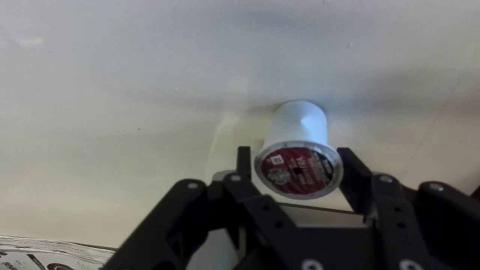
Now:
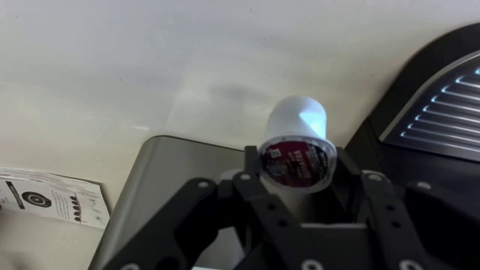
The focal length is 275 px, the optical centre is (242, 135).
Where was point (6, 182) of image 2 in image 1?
[28, 255]
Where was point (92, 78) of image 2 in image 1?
[102, 131]
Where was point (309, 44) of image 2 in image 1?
[424, 43]
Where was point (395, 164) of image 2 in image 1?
out of view
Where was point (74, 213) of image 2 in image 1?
out of view
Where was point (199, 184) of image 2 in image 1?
on the gripper
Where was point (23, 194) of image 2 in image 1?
[48, 266]
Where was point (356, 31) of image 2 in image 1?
out of view
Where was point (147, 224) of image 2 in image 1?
on the gripper
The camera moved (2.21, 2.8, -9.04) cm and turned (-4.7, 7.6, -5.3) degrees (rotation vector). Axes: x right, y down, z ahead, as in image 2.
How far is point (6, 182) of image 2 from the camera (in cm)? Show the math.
Same point in image 1: (28, 255)
Lens distortion: small
Corrected for the turn = (28, 255) rotated by (4.7, -7.6, 5.3) degrees = (-40, 219)
Disparity in x = -40 − 6 = -46 px
Pixels from centre = -40 − 242 = -282 px
Depth = (focal length × move right − pixels from centre × move ahead) / disparity = (275 × 2.21 − (-282) × (-9.04)) / (-46) = (607.75 − 2549.28) / (-46) = -1941.53 / (-46) = 42.2 cm
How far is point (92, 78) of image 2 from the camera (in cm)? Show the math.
Same point in image 1: (102, 131)
Lens distortion: small
Corrected for the turn = (102, 131) rotated by (4.7, -7.6, 5.3) degrees = (53, 91)
Disparity in x = 53 − 92 = -39 px
Pixels from centre = 53 − 242 = -189 px
Depth = (focal length × move right − pixels from centre × move ahead) / disparity = (275 × 2.21 − (-189) × (-9.04)) / (-39) = (607.75 − 1708.56) / (-39) = -1100.81 / (-39) = 28.2 cm
